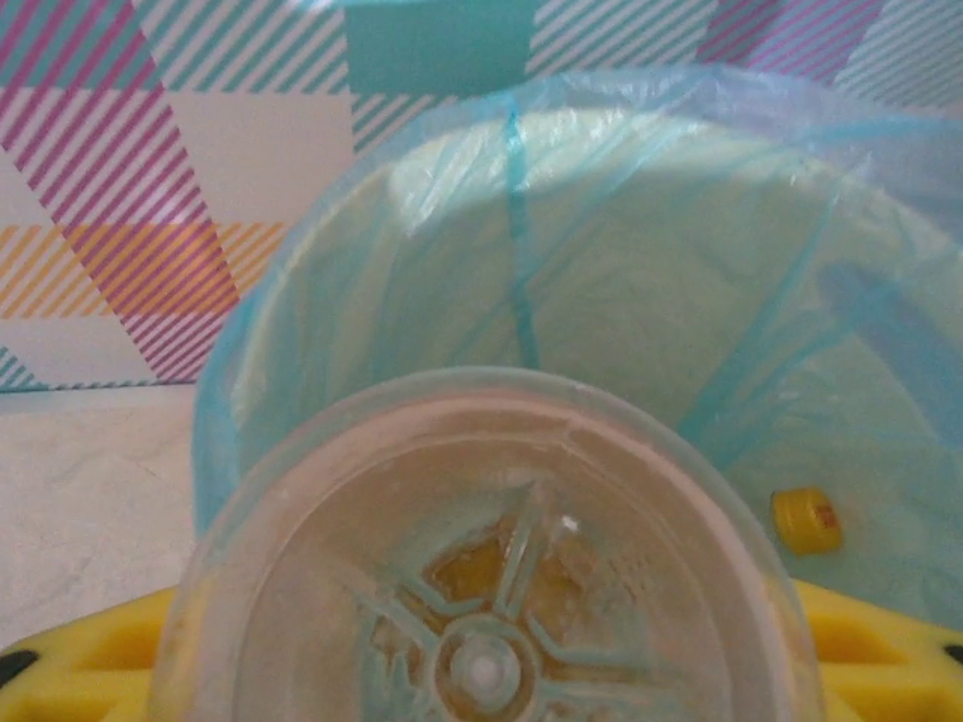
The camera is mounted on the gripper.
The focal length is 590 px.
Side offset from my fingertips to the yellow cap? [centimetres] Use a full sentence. Relative to the jaws, the side-to-side position of the yellow cap is 14.1 centimetres to the right.
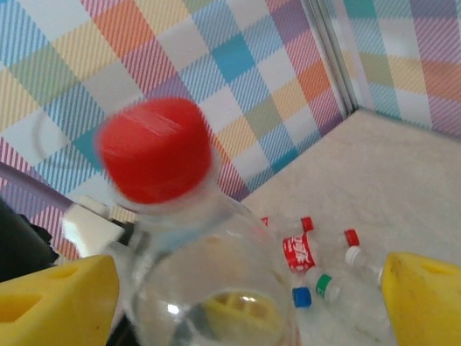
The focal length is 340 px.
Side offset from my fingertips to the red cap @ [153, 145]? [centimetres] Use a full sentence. Relative to the jaws, the side-to-side position of the red cap @ [153, 145] is 2.4 centimetres to the left.
